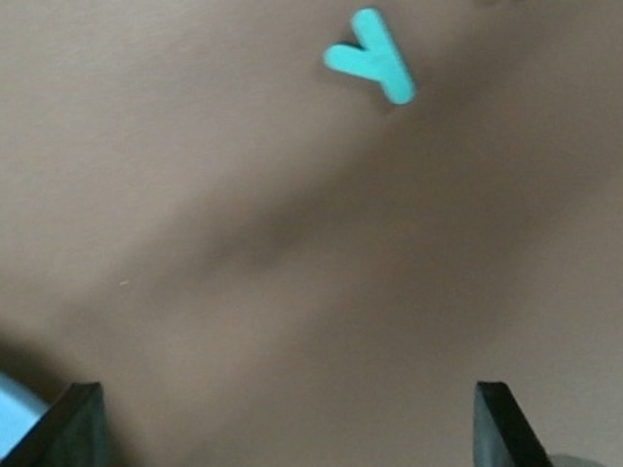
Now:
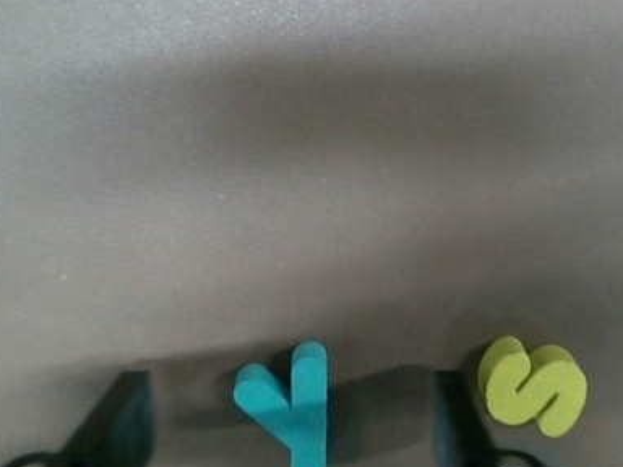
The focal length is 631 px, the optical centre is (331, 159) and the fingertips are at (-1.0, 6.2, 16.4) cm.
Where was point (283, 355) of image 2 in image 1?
[347, 28]
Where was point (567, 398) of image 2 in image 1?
out of view
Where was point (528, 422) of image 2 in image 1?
out of view
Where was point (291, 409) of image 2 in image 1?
[367, 53]
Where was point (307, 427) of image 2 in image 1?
[385, 60]
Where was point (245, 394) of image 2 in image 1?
[334, 59]
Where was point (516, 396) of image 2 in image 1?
out of view
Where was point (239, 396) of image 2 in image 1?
[331, 62]
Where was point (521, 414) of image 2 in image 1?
out of view
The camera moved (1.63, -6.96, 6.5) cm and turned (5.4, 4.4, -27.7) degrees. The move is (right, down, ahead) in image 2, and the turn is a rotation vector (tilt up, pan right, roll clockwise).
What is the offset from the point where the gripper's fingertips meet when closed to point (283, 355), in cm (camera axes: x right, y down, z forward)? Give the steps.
Match in image 1: (347, 28)
Lens distortion: small
With the camera's turn undone = (347, 28) rotated by (-5.4, -4.4, 27.7) degrees = (345, 98)
Parallax in y = 98 − 355 = -257 px
Pixels from centre = 98 − 159 = -61 px
Depth = (focal length × move down − pixels from centre × move ahead) ÷ parallax = (631 × (-6.96) − (-61) × 6.5) ÷ (-257) = (-4391.76 − (-396.5)) ÷ (-257) = -3995.26 ÷ (-257) = 15.5 cm
Right of the camera = (x − centre x) × depth ÷ focal length = (283 − 331) × 15.5 ÷ 631 = -1.2 cm
Down from the camera = (y − centre y) × depth ÷ focal length = (355 − 159) × 15.5 ÷ 631 = 4.8 cm
Offset = (right, down, depth) − fingertips = (-1.2, 4.8, 15.5) − (-1.0, 6.2, 16.4) = (-0.2, -1.4, -0.9) cm
Would the fingertips close on that exact spot? maybe
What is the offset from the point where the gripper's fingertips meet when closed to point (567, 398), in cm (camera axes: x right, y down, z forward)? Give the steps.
Match in image 1: out of view, so can't triangulate
Depth ≈ 14.8 cm
Right of the camera = (x − centre x) × depth ÷ focal length = (567 − 331) × 14.8 ÷ 631 = 5.5 cm
Down from the camera = (y − centre y) × depth ÷ focal length = (398 − 159) × 14.8 ÷ 631 = 5.6 cm
Offset = (right, down, depth) − fingertips = (5.5, 5.6, 14.8) − (-1.0, 6.2, 16.4) = (6.5, -0.6, -1.6) cm
Would the fingertips close on that exact spot? no
